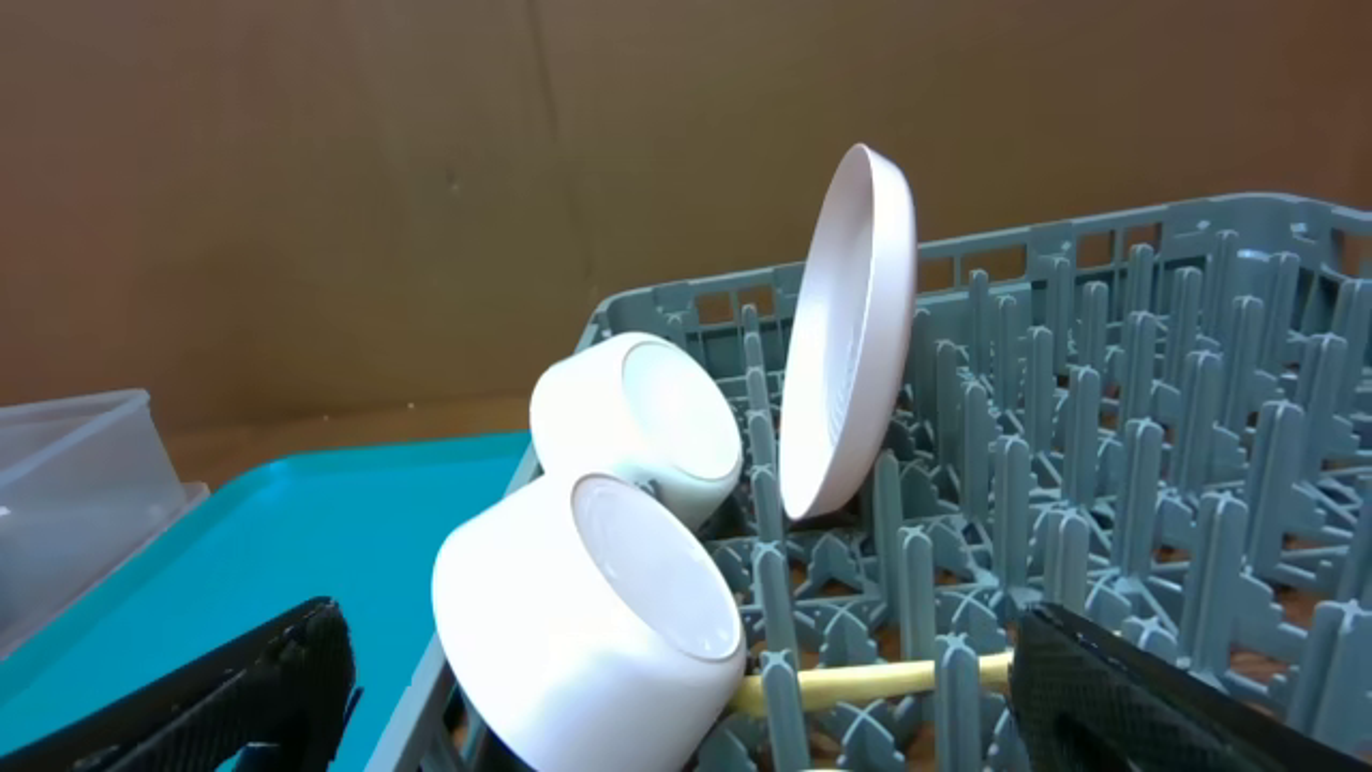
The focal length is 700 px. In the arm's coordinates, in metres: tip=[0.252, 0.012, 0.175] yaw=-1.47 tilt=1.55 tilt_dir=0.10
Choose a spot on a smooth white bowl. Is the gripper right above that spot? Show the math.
Smooth white bowl: pixel (637, 432)
Going straight down, the gripper lands: below the image
Gap right in the image ≈ -0.036 m
Gap up in the image ≈ 0.208 m
Image right, in the arm's axes = (cos(yaw), sin(yaw)) = (cos(-1.47), sin(-1.47)) = (0.101, -0.995)
Image up, in the arm's axes = (-sin(yaw), cos(yaw)) = (0.995, 0.101)
Move = gap right × image right + gap up × image up = -0.036 × (0.101, -0.995) + 0.208 × (0.995, 0.101) = (0.203, 0.057) m
Goal = tip + move = (0.252, 0.012) + (0.203, 0.057) = (0.455, 0.069) m
Length of the move = √(0.203² + 0.057²) = 0.211 m
Lined up (within 0.02 m)? 0.211 ≥ 0.02, so no
